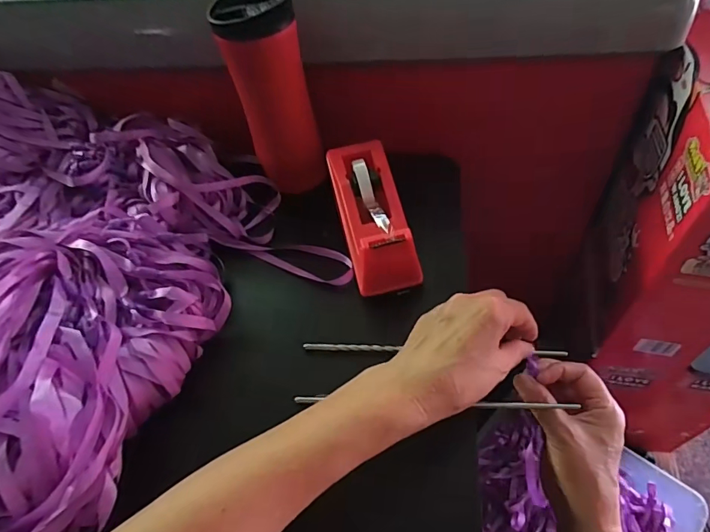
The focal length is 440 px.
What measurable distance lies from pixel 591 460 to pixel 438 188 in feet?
1.167

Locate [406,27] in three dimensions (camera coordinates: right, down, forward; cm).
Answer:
(6.4, -27.9, 53.6)

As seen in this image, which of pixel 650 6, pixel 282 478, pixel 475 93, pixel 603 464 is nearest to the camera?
pixel 282 478

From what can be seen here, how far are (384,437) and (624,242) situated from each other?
396 millimetres

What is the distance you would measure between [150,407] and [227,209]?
0.220m

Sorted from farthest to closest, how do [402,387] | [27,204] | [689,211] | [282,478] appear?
1. [27,204]
2. [689,211]
3. [402,387]
4. [282,478]

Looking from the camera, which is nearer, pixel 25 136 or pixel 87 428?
pixel 87 428

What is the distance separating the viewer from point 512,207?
0.542m

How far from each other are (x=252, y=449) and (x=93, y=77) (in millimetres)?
614

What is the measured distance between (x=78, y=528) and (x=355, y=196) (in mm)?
336

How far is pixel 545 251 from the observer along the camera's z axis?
1.735ft

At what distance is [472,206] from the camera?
55.5 centimetres

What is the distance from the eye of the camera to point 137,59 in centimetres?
96.1

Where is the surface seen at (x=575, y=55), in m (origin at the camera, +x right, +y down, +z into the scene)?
(0.254, -0.239, 0.500)

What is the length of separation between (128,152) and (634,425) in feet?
3.077

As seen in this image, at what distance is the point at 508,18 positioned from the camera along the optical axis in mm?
513

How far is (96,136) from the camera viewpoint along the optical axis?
51.9cm

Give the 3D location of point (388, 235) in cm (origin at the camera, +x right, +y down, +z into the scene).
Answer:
(3.0, -2.4, 37.0)

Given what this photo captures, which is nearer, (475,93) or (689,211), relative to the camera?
(689,211)

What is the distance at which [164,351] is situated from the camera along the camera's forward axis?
1.184 ft

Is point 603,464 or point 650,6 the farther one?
point 650,6

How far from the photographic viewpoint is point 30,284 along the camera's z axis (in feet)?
1.245

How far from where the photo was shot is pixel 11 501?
11.43 inches
